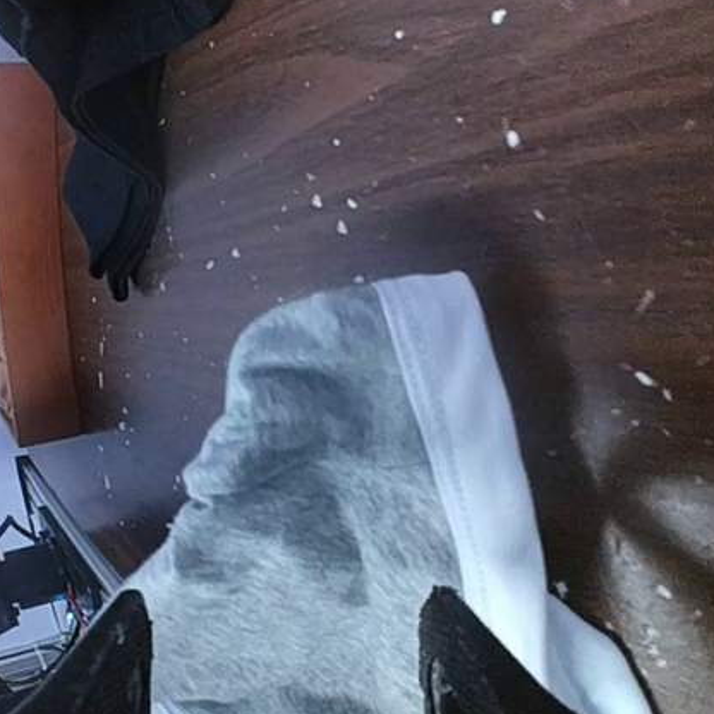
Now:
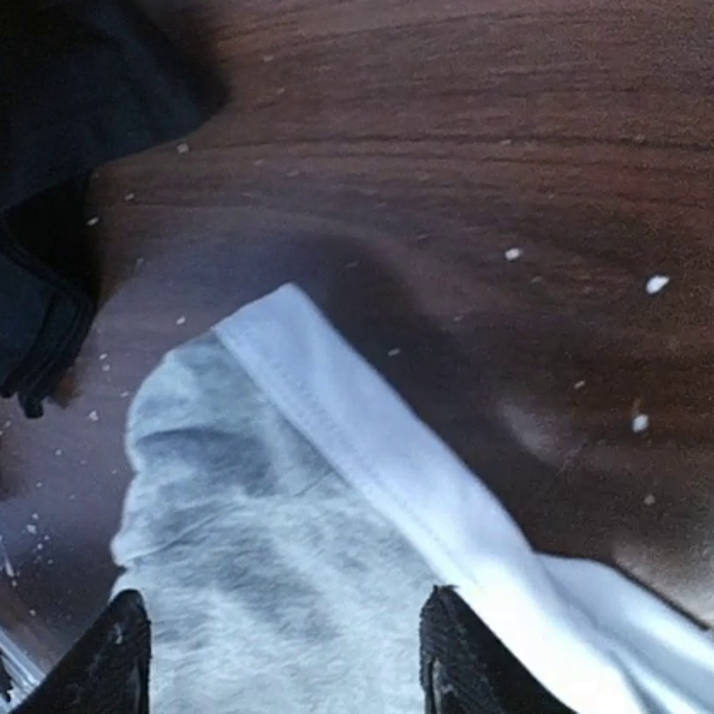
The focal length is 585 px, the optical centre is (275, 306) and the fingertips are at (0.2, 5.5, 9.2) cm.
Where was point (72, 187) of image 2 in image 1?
[146, 95]
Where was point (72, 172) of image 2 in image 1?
[132, 65]
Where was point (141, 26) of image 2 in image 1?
out of view
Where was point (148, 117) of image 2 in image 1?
[181, 22]
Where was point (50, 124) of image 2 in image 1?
[114, 33]
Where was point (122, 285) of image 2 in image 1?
[179, 164]
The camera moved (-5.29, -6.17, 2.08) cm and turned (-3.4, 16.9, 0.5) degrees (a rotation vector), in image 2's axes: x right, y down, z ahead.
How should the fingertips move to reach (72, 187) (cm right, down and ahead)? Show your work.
Match in image 1: (146, 95)
Lens distortion: too large to triangulate
Depth ≈ 17.5 cm
Right of the camera ≈ -6.4 cm
Down from the camera ≈ -3.8 cm
Offset = (right, down, depth) − fingertips = (-6.4, -3.8, 17.5) − (0.2, 5.5, 9.2) = (-6.6, -9.3, 8.3) cm
Between the fingers? no
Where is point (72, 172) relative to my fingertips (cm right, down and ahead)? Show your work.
Match in image 1: (132, 65)
Lens distortion: too large to triangulate
Depth ≈ 14.3 cm
Right of the camera ≈ -5.3 cm
Down from the camera ≈ -3.5 cm
Offset = (right, down, depth) − fingertips = (-5.3, -3.5, 14.3) − (0.2, 5.5, 9.2) = (-5.5, -9.0, 5.1) cm
Between the fingers? no
